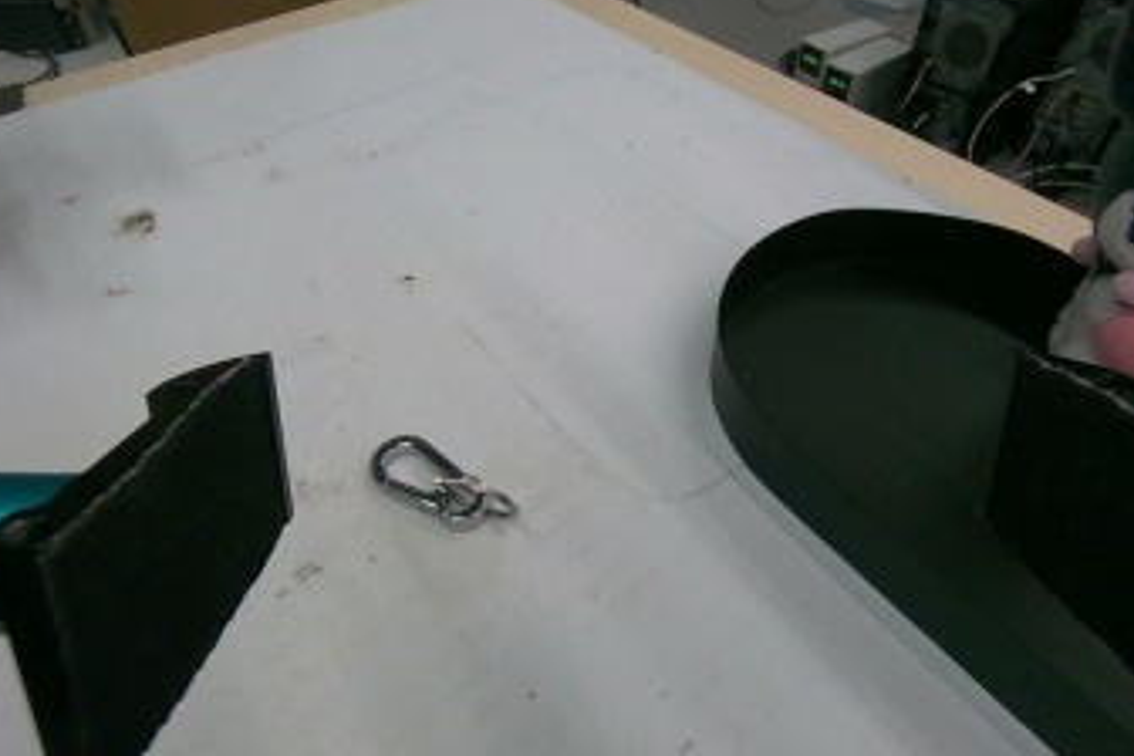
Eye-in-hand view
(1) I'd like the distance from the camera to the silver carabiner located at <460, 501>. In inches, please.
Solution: About 9.9 inches.
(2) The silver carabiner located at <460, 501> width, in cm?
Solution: About 1.9 centimetres, judging by the image.
